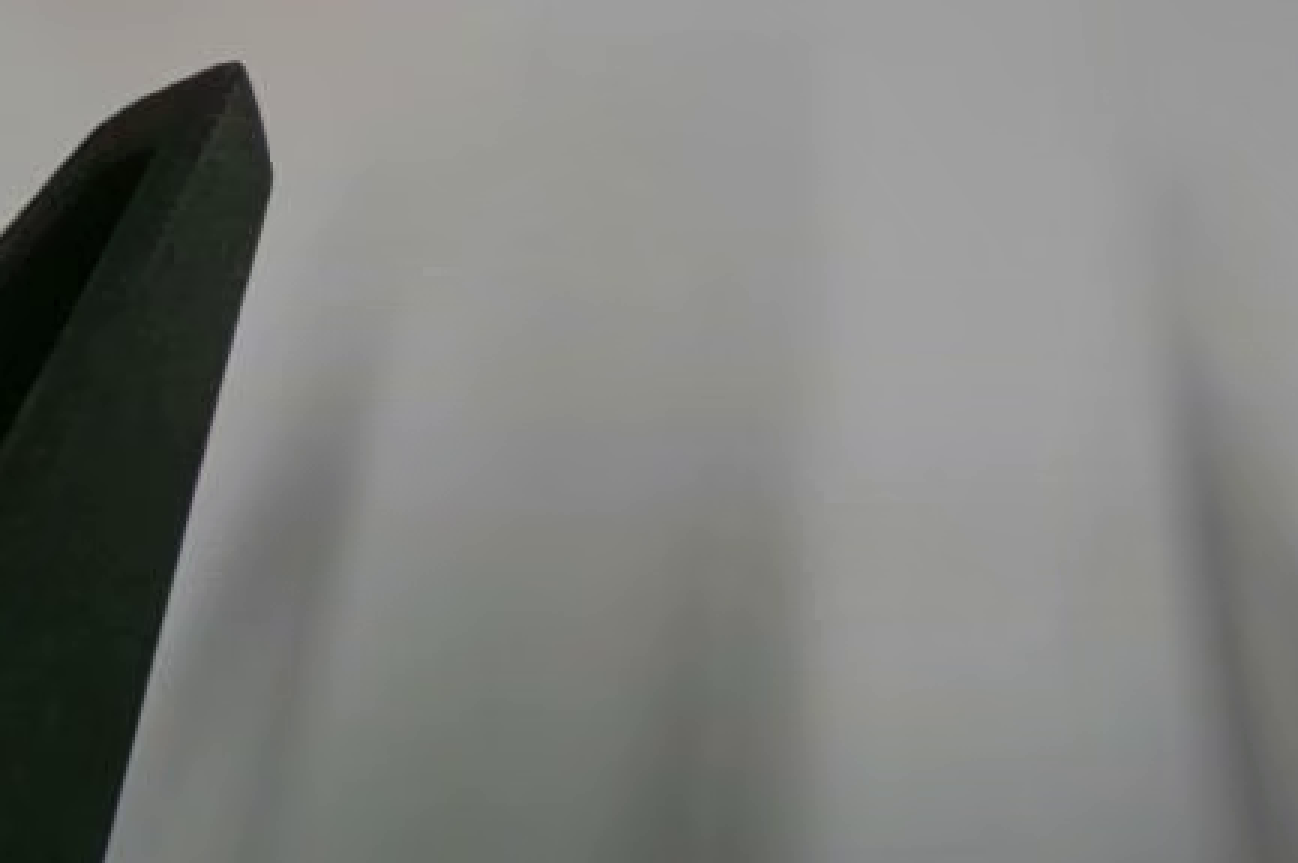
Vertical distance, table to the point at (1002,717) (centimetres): 0.0
